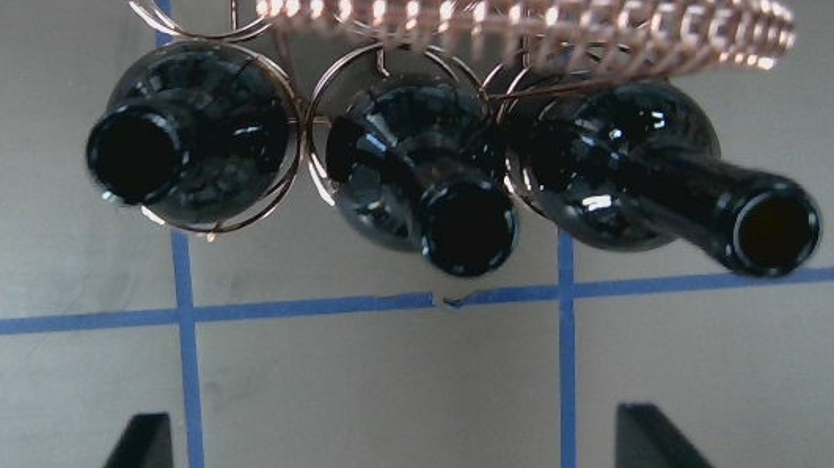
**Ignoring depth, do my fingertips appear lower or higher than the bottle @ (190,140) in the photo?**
Lower

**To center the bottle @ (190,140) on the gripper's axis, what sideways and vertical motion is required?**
Left: 5.0 centimeters, up: 6.0 centimeters

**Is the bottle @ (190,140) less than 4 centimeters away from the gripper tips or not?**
No

